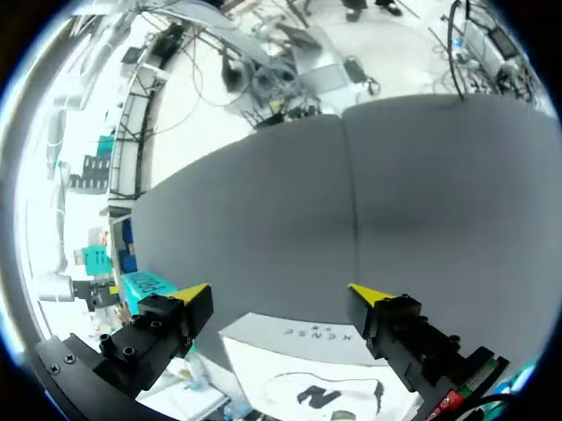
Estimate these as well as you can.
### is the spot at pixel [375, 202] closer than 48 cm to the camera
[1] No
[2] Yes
[2]

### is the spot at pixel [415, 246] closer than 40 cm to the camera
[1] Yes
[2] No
[1]

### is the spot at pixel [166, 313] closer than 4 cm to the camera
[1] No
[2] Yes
[1]

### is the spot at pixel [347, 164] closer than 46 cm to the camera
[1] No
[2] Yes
[2]

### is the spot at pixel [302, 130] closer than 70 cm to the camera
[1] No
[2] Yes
[2]

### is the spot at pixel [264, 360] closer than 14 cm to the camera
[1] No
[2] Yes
[1]

